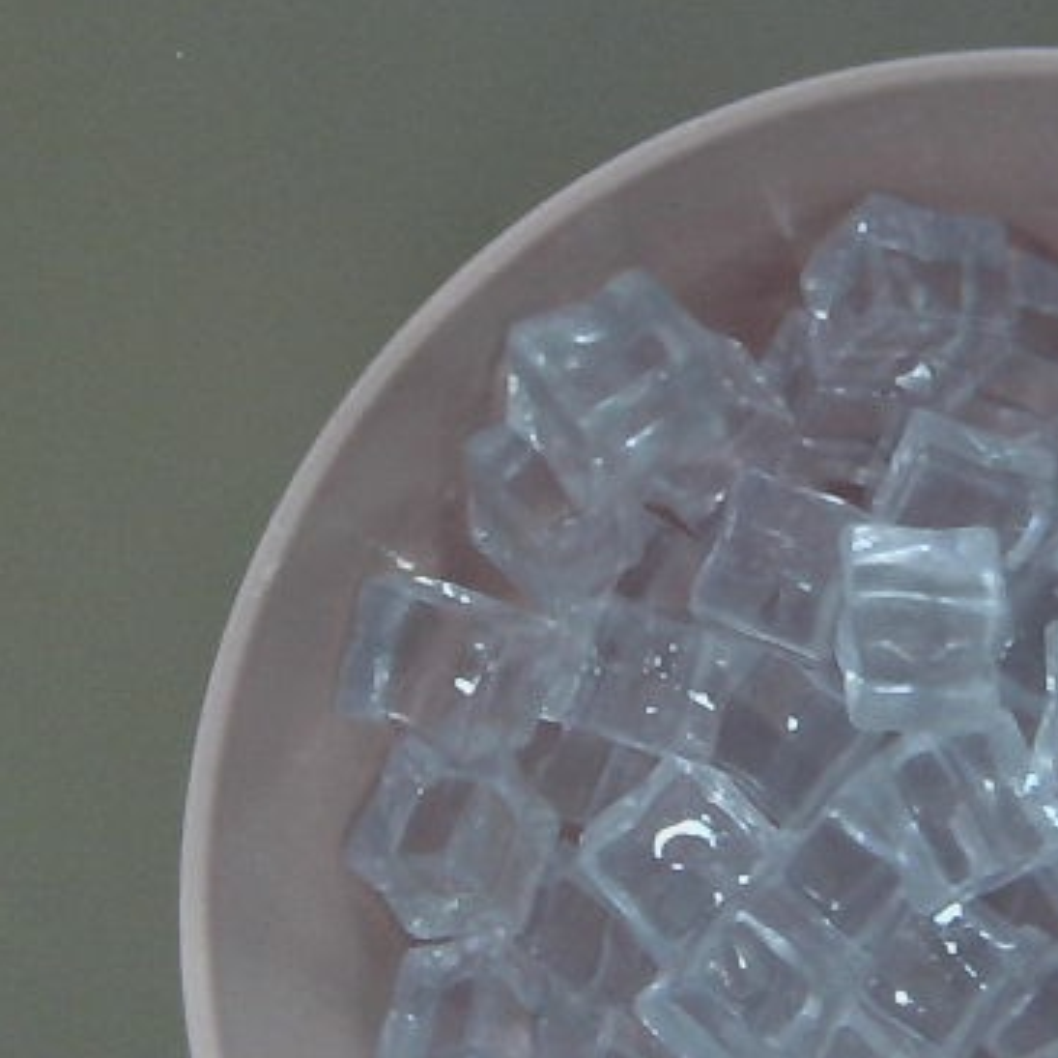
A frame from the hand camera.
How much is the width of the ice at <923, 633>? roughly 2.4 cm
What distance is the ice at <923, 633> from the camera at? Approximately 19.2 cm.
